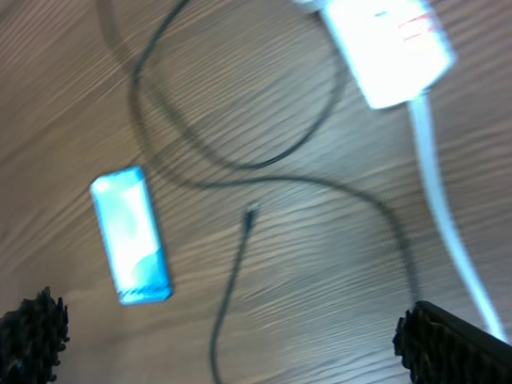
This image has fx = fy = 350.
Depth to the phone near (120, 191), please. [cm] 41.0 cm
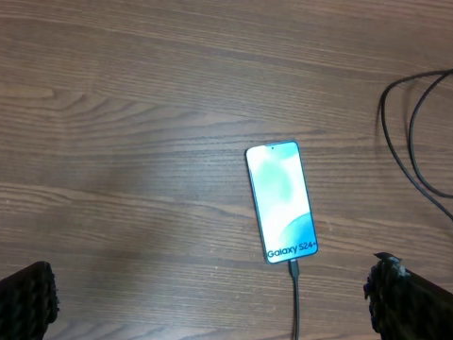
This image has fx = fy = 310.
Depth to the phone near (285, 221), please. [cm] 41.4 cm
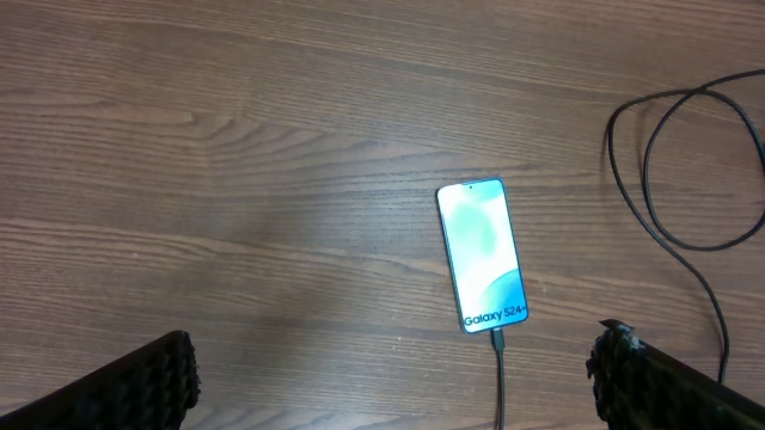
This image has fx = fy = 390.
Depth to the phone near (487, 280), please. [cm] 41.4 cm
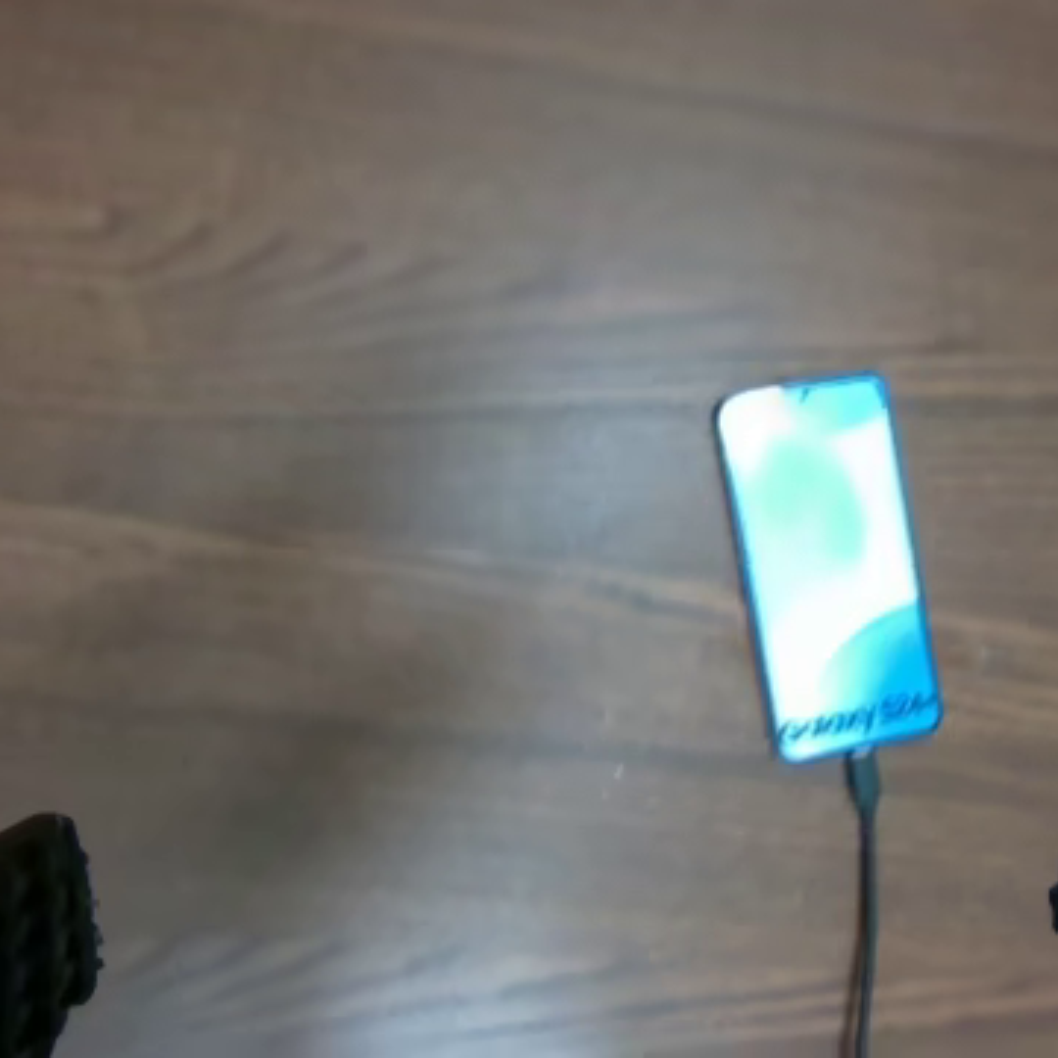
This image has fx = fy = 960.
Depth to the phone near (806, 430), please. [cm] 40.4 cm
